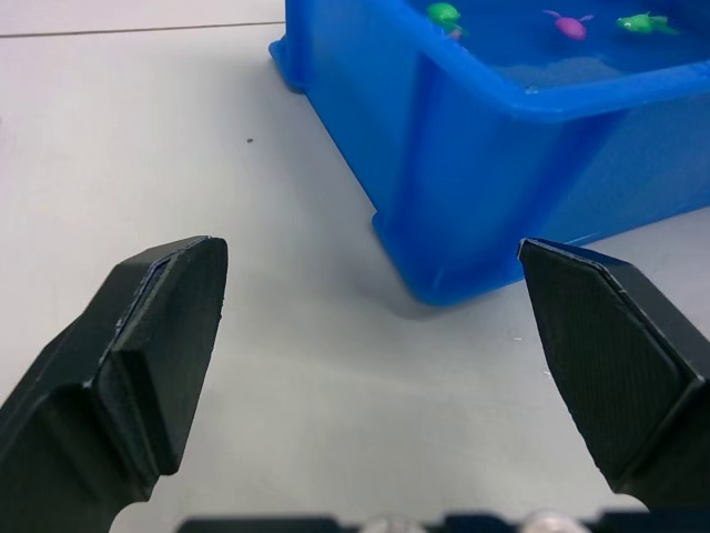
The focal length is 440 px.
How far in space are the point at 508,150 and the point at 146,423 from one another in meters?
0.097

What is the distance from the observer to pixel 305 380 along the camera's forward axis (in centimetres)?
13.9

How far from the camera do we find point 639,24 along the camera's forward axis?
10.55 inches

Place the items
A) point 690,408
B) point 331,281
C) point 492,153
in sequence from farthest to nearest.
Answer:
point 331,281, point 492,153, point 690,408

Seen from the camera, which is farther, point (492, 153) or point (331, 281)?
point (331, 281)

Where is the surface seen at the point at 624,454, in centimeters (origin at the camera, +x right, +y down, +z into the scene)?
(4.2, 2.9, 6.6)

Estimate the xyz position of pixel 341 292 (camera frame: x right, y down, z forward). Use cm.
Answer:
(-0.3, 1.0, 16.2)

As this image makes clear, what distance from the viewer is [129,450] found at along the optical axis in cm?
6.1

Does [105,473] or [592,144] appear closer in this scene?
[105,473]

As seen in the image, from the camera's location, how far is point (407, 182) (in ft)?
0.486

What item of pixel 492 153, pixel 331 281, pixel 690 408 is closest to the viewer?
pixel 690 408

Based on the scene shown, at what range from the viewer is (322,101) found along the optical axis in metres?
0.208

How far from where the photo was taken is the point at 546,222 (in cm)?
13.8

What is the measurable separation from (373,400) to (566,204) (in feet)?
0.284

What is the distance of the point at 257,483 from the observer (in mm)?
117

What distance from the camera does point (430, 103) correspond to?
0.126m

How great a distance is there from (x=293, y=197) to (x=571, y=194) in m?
0.110

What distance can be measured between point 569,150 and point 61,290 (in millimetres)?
166

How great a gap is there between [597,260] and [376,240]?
0.109 meters

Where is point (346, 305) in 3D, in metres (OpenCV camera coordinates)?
(-0.001, 0.015, 0.159)

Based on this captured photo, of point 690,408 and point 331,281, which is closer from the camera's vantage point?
point 690,408

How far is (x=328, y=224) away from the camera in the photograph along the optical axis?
7.18 inches
